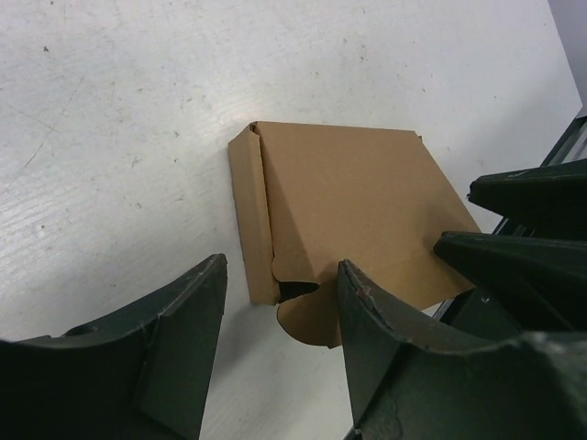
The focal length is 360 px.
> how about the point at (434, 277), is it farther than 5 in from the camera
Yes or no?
Yes
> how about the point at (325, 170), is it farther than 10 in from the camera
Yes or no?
No
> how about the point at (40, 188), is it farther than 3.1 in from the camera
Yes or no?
Yes
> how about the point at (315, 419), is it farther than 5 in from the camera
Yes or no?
Yes
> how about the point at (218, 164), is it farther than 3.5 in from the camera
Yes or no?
Yes
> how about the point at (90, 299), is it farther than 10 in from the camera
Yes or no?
No
